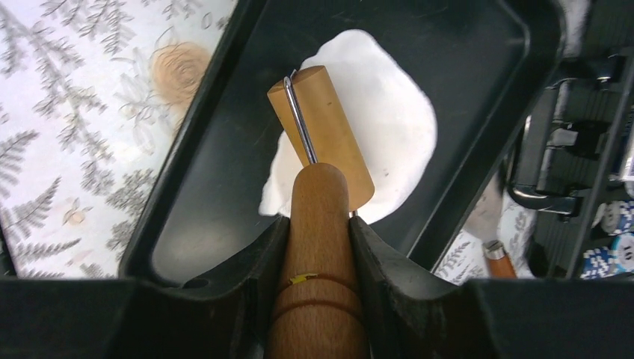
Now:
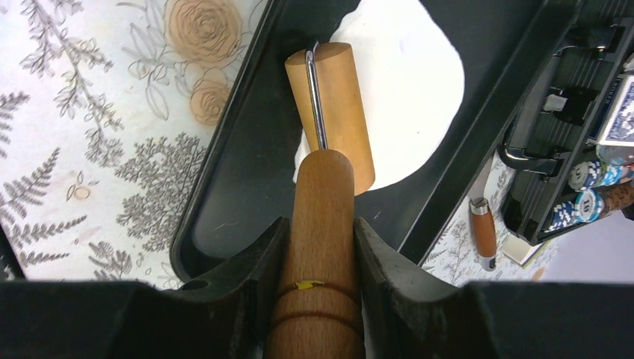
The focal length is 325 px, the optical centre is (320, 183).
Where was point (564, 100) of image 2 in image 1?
[574, 134]
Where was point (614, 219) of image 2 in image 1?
out of view
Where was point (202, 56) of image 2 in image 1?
[183, 99]
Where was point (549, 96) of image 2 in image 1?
[556, 130]
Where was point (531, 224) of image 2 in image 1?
[559, 271]
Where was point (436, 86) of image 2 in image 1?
[419, 121]
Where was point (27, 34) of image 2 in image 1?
[39, 86]
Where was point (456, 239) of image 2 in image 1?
hidden
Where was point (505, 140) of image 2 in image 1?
[512, 177]
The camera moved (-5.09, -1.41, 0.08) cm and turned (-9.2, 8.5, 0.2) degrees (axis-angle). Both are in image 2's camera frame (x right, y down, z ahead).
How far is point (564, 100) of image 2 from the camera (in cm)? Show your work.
Match in image 1: (574, 134)
Lens distortion: small
Corrected for the turn = (574, 134) rotated by (9.2, -8.5, -0.2) degrees = (511, 86)
Parallax in x = 511 - 564 = -53 px
Pixels from centre = 511 - 320 = 191 px
Depth = (focal length * move right - pixels from centre * move ahead) / parallax = (325 * (-5.09) - 191 * 0.08) / (-53) = (-1654.25 - 15.28) / (-53) = -1669.53 / (-53) = 31.5 cm
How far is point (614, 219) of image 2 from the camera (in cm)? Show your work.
Match in image 1: out of view, so can't triangulate
Estimated depth ~ 51.6 cm
